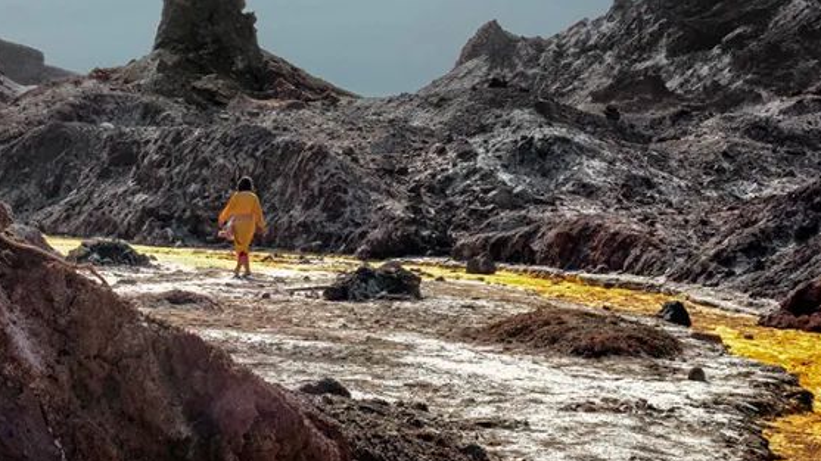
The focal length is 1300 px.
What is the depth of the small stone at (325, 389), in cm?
772.3
